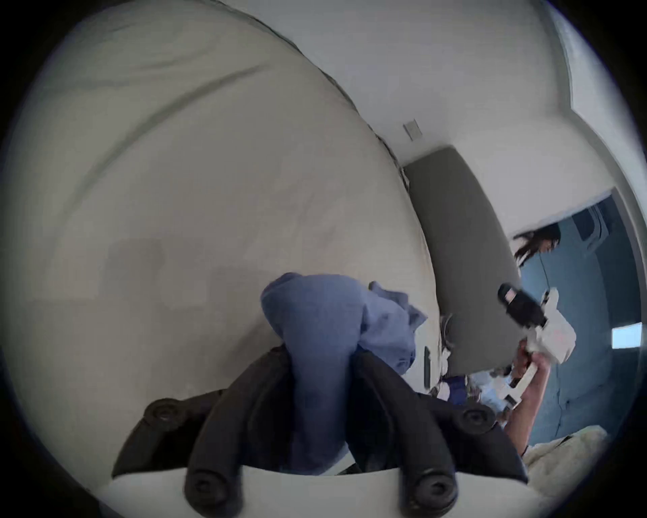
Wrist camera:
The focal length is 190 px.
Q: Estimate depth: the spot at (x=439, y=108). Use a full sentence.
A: Measured from the camera, the spot at (x=439, y=108) is 0.876 m away.
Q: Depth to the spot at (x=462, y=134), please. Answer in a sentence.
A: The distance between the camera and the spot at (x=462, y=134) comes out to 1.004 m.
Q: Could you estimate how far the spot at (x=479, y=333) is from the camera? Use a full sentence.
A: Looking through the camera, the spot at (x=479, y=333) is about 0.695 m away.
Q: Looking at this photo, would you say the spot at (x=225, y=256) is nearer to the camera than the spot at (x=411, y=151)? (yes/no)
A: yes
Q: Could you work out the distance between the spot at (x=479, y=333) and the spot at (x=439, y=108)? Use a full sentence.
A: A straight line from the spot at (x=479, y=333) to the spot at (x=439, y=108) would be 1.408 m long.
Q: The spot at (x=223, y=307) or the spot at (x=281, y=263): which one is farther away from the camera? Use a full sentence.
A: Given the spot at (x=223, y=307) and the spot at (x=281, y=263), the farther one from the lens is the spot at (x=281, y=263).
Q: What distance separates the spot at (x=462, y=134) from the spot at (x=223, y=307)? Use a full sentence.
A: Measured point to point, the spot at (x=462, y=134) and the spot at (x=223, y=307) are 1.751 m apart.
